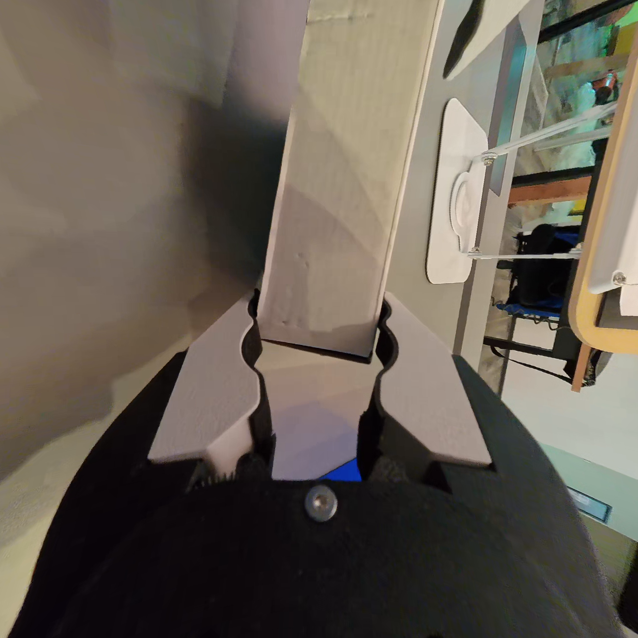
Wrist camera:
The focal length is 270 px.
(1) Depth check: is the spot at pixel (171,194) in front of the spot at pixel (271,153) from the camera's point of view?
(A) Yes (B) No
Solution: A
(2) Which one is more in the foreground, the spot at pixel (328,224) or the spot at pixel (430,290)?
(A) the spot at pixel (430,290) (B) the spot at pixel (328,224)
Solution: B
(3) Who is nearer to the camera, the spot at pixel (619,280) or the spot at pixel (592,473)?
(A) the spot at pixel (592,473) (B) the spot at pixel (619,280)
Solution: B
(4) Estimate the camera's range to the spot at pixel (293,435).
(A) 12.3 cm (B) 24.0 cm
Solution: B
(5) I want to know how far the spot at pixel (592,473) is from the spot at pixel (430,290).
(A) 834.1 cm (B) 533.8 cm
Solution: B
